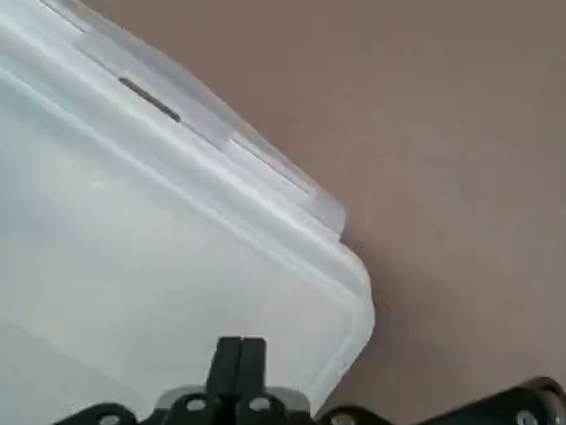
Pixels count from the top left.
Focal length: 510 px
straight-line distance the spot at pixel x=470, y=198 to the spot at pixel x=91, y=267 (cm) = 23
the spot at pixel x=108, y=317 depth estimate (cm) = 27
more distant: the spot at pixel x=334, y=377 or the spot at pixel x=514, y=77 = spot at pixel x=514, y=77
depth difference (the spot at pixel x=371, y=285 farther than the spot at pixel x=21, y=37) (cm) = 17
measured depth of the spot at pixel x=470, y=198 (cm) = 32
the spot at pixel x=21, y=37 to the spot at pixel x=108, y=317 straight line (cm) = 17
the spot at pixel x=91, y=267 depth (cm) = 26
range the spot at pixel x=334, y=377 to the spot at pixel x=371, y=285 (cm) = 16
